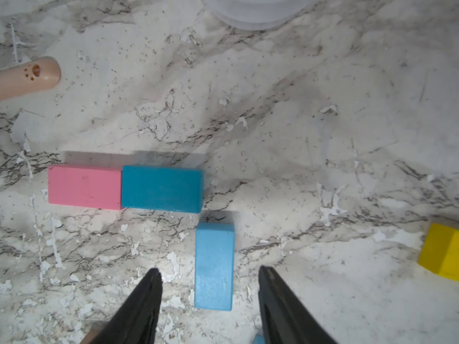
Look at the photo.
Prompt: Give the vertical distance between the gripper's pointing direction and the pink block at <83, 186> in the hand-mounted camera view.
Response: 0.012 m up

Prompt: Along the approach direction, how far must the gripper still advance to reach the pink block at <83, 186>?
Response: 0.063 m

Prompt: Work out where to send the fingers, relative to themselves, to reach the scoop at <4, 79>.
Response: 0.163 m left, 0.080 m up, 0.104 m forward

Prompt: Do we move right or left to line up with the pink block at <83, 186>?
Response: left

